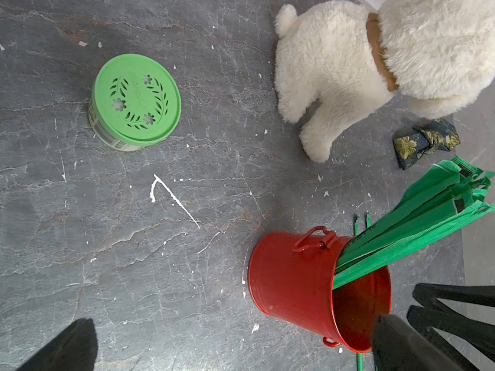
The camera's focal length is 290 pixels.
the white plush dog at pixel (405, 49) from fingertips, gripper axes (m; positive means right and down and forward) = +0.168, -0.060, +0.245
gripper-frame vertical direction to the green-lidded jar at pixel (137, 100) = up
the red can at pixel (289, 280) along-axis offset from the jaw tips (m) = 0.141
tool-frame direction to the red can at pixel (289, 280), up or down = down
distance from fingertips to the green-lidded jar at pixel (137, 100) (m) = 0.184
